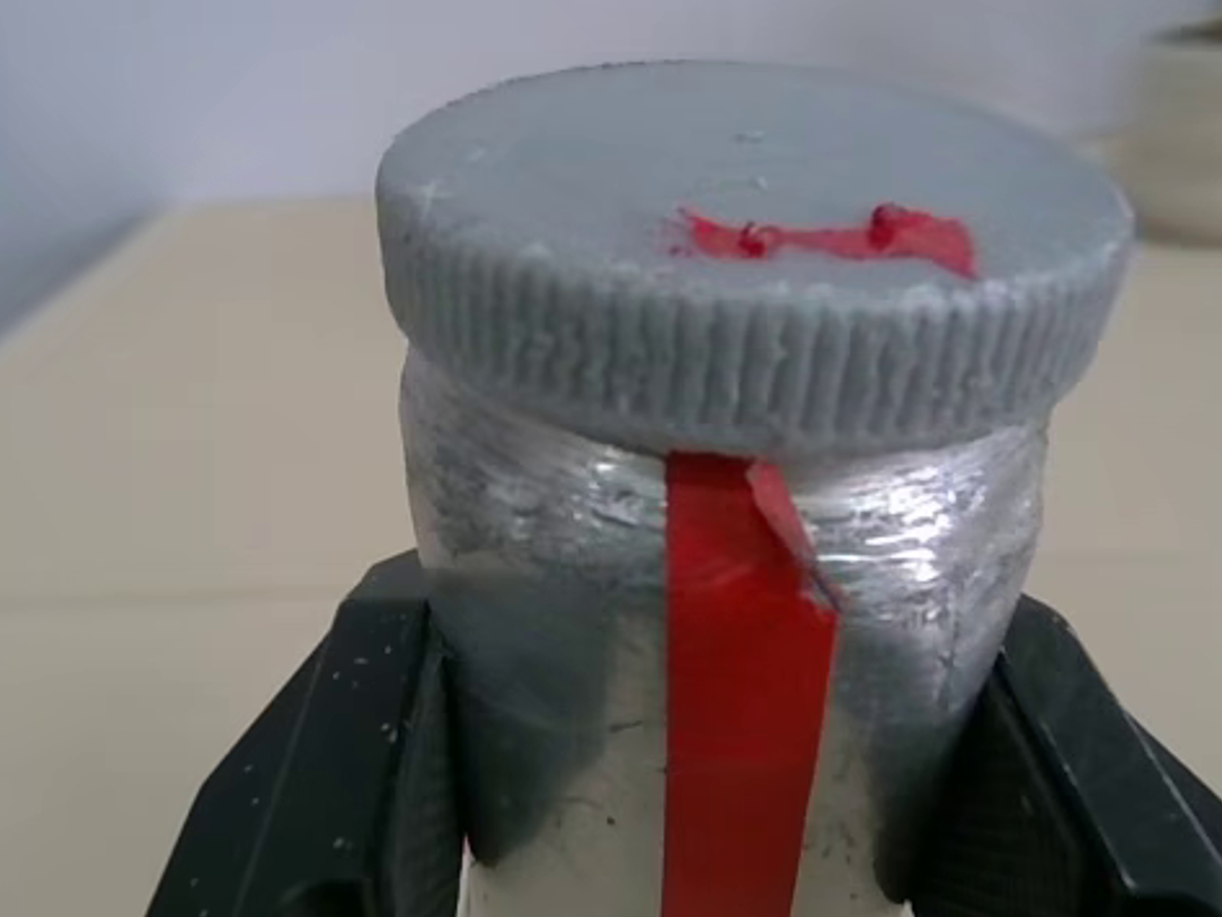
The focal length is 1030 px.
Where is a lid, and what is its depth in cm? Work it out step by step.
Pixel: (755, 249)
Opposite edges: (383, 244), (1118, 275)
Apparent size = √((1118 − 383)² + (275 − 244)²) = 736 px
Physical size ≈ 4.4 cm
Distance from the camera = focal length × physical size / apparent size = 1030 × 4.4 / 736 = 6.2 cm
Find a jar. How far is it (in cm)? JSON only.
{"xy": [719, 742], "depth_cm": 6.3}
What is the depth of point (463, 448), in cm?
6.3
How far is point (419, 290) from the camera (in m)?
0.060
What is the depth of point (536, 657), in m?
0.065
